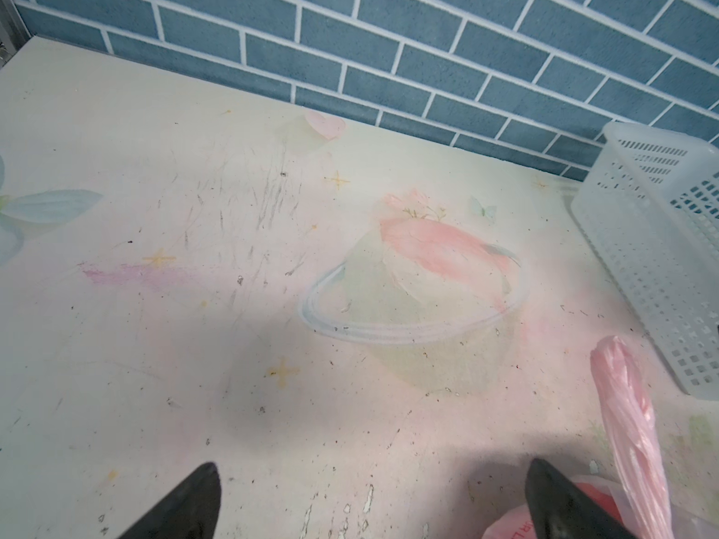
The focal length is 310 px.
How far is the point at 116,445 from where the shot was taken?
193 mm

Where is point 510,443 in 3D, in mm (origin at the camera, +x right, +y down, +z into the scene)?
(130, 140, 253)

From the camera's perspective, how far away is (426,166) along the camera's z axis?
0.429 meters

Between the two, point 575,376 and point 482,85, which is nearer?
point 575,376

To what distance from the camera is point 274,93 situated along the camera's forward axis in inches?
17.48

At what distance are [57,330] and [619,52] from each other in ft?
2.110

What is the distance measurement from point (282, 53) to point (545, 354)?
0.454m

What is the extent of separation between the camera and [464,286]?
0.333 metres

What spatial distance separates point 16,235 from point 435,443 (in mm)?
353

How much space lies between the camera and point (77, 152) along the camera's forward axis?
0.988ft

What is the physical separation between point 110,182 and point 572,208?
0.572 meters

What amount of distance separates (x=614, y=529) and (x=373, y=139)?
1.403ft

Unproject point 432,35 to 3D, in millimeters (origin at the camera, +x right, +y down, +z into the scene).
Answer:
(90, -264, 391)

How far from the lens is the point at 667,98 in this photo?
1.452 ft

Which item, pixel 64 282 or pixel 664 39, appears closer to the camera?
pixel 64 282

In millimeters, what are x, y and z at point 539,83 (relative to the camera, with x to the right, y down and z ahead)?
(248, -237, 430)

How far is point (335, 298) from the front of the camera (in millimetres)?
286

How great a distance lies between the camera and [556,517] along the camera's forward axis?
0.071 metres

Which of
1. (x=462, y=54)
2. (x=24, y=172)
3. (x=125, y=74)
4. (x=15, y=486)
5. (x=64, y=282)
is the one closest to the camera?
(x=15, y=486)

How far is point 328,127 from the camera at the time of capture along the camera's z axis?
16.37 inches

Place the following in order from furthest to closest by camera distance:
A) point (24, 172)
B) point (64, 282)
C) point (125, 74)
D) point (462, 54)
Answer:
point (462, 54) > point (125, 74) > point (24, 172) > point (64, 282)

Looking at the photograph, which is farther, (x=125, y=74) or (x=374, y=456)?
(x=125, y=74)

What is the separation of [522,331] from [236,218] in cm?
31.1
